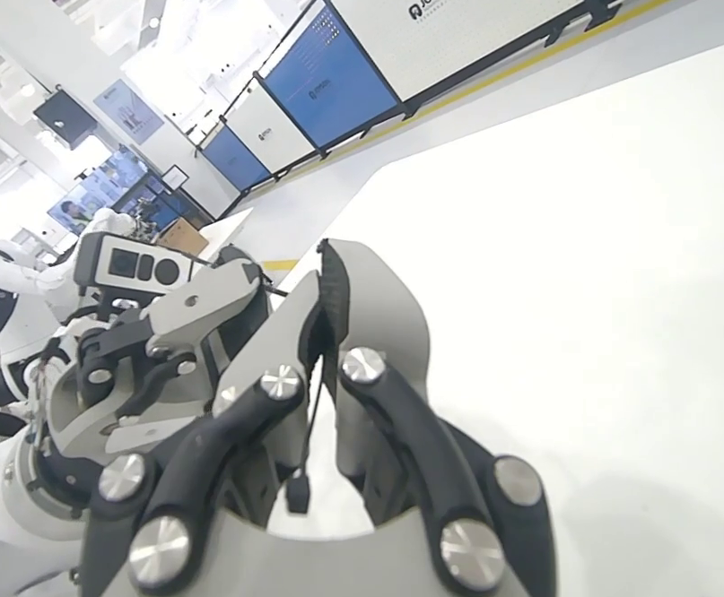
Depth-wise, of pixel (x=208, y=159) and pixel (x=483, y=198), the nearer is pixel (x=483, y=198).
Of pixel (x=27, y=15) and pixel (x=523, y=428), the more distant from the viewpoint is pixel (x=27, y=15).
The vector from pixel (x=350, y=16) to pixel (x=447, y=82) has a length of 0.8 metres.
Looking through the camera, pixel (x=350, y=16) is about 2.5 metres away.
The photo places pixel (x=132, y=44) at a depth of 4.6 metres.
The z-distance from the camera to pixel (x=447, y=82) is 2.5 metres.
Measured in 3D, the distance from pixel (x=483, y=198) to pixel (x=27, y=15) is 4.4 metres.
